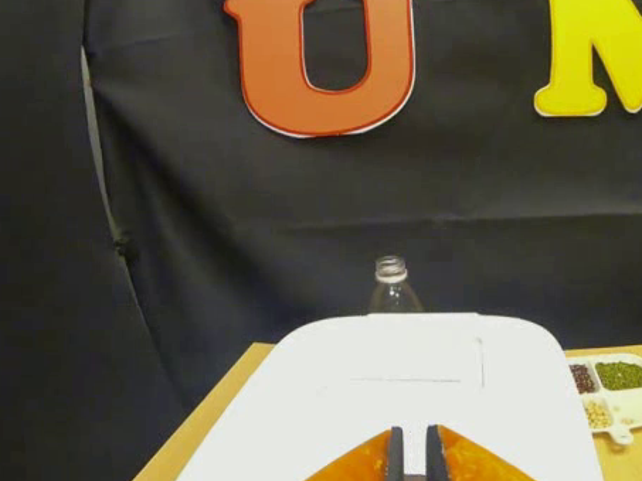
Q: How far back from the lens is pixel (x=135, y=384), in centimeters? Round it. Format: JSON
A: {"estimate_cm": 80}
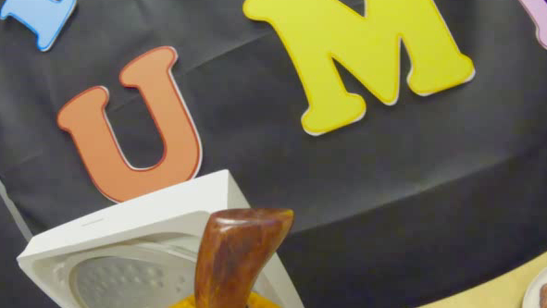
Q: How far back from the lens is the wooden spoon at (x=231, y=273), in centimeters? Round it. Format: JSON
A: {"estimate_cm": 9}
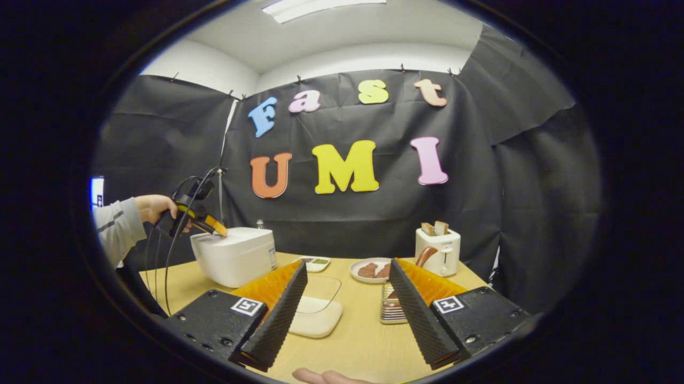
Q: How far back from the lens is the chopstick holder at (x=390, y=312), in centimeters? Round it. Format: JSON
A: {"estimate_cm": 26}
